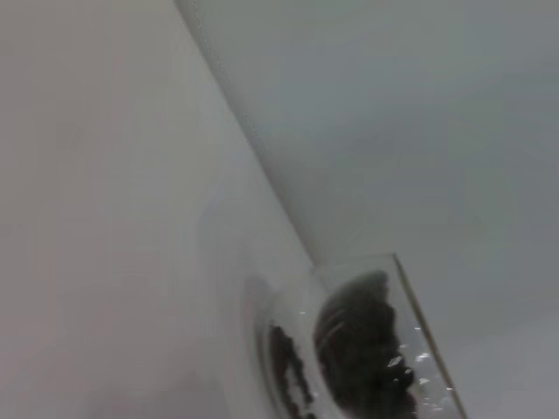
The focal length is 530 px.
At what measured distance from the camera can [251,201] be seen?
409 mm

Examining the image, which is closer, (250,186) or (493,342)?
(250,186)

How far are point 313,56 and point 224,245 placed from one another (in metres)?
0.181

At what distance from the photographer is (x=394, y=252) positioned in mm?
506

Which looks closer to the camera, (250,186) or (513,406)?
(250,186)

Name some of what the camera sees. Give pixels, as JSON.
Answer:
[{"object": "coffee beans", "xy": [354, 350]}, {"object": "glass", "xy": [410, 332]}]

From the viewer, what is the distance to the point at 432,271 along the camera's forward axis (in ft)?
1.694

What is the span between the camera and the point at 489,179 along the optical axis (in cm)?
46.8

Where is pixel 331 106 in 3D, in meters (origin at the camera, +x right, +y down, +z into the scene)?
(0.048, -0.087, 0.439)

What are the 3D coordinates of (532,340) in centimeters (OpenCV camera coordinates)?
(26.8, 13.3, 55.6)

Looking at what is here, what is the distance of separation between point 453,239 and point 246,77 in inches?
9.54

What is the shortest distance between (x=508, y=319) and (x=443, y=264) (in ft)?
0.336

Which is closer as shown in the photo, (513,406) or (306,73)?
(306,73)

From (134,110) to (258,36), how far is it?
0.172m

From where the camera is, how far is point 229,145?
40.5 cm

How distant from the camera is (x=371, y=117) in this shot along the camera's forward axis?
1.453ft

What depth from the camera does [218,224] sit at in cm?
33.0

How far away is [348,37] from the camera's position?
1.352ft
